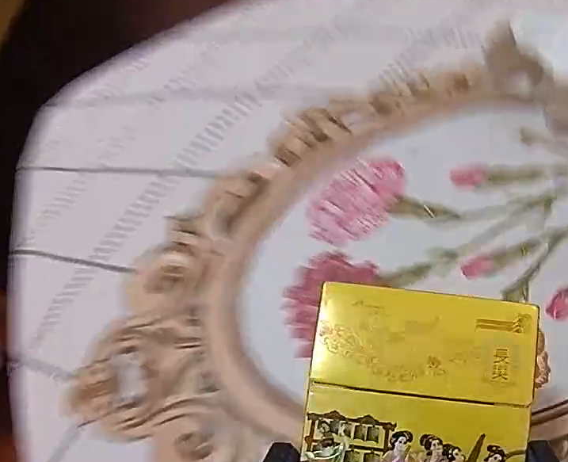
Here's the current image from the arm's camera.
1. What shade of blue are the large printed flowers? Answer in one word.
Pink
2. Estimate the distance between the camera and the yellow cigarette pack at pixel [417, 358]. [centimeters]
Around 10.6 centimetres.
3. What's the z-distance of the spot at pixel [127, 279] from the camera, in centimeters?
Around 24.1 centimetres.
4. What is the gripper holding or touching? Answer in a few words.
A shiny gold box
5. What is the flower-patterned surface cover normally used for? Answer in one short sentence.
It is used to protect and decorate a tabletop.
